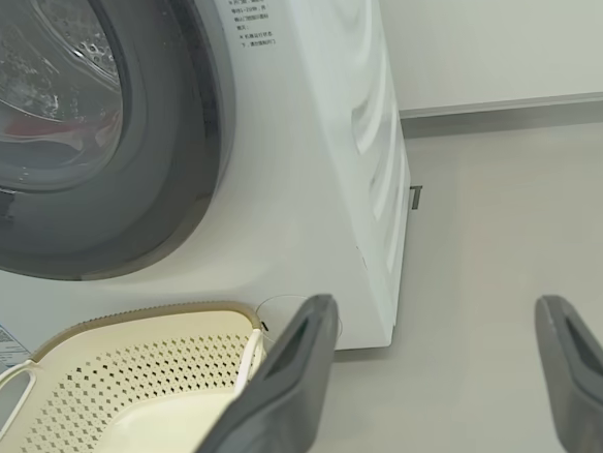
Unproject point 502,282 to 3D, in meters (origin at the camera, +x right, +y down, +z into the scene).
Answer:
(0.285, 0.076, 0.691)

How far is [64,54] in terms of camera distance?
57.7cm

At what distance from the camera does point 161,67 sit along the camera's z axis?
47.7 centimetres

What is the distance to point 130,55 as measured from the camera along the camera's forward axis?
0.495m

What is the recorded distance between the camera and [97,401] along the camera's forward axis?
690 mm

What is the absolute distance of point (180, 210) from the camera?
525mm

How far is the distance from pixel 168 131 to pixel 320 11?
0.595ft

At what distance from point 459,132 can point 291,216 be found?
0.712 metres

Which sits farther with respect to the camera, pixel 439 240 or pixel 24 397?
pixel 439 240

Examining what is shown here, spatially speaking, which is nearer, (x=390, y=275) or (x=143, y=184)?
(x=143, y=184)

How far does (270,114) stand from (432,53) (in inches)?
25.49

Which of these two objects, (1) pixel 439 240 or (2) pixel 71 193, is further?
(1) pixel 439 240

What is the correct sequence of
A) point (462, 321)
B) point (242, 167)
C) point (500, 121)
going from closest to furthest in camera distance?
point (242, 167) < point (462, 321) < point (500, 121)

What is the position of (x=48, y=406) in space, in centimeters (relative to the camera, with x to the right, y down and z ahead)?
(-29.4, 21.3, 64.1)

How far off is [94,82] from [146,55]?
12.5cm

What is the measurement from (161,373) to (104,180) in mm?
262

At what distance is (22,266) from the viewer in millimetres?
618

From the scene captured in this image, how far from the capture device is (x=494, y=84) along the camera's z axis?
1.023 metres

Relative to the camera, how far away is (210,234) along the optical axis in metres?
0.591

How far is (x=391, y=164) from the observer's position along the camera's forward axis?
0.806 m

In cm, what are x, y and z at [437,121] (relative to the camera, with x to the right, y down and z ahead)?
(31.6, -24.8, 120.0)

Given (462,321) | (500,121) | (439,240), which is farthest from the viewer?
(500,121)

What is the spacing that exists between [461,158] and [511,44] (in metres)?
0.233
